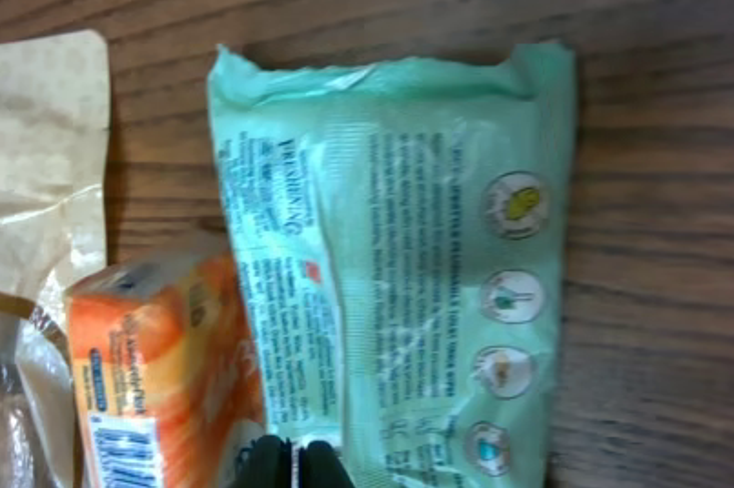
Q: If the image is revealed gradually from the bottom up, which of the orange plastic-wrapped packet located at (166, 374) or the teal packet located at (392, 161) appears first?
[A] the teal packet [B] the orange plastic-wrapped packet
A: B
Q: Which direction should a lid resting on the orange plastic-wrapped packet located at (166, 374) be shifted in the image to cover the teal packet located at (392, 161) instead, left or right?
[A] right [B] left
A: A
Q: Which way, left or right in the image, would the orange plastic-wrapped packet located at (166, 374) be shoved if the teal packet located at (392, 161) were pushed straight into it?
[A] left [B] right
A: A
